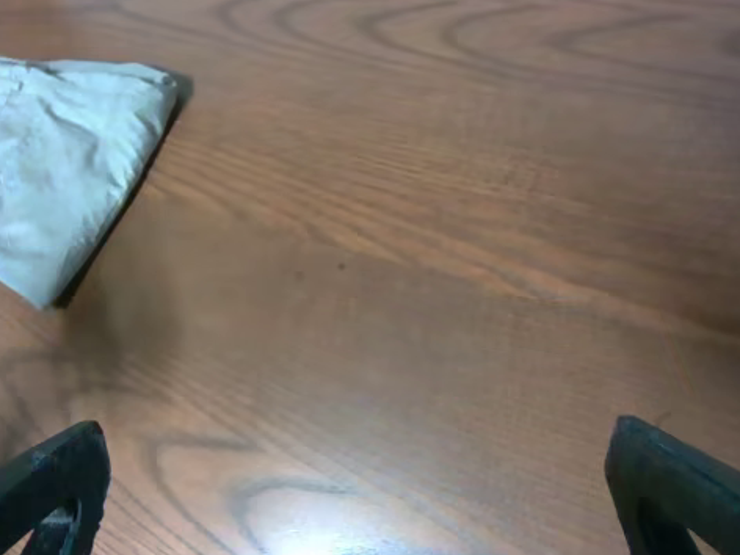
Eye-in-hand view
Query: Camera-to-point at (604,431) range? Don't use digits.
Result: thirty-four centimetres
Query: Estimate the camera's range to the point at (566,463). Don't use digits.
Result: thirty-four centimetres
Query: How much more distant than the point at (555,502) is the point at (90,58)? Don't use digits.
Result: thirty centimetres
